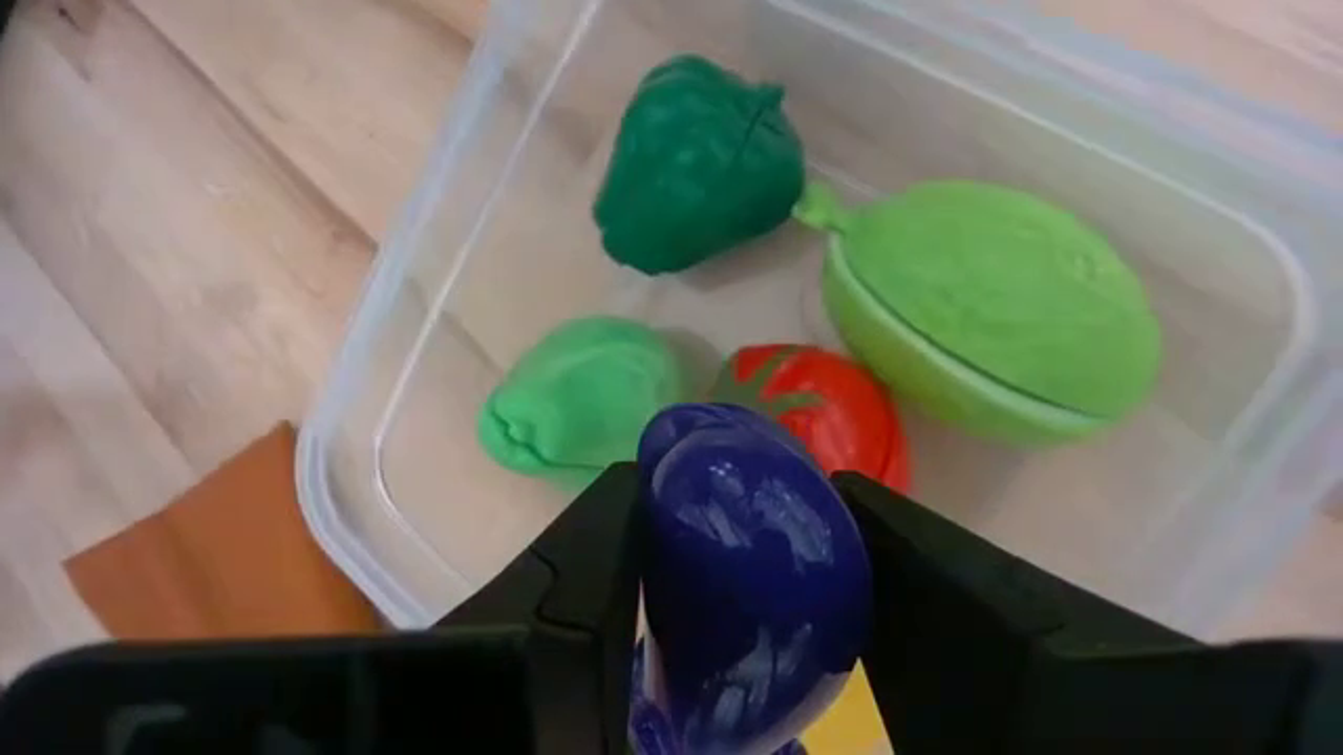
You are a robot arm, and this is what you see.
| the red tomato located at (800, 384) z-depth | 143 millimeters |
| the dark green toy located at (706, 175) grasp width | 43 millimeters |
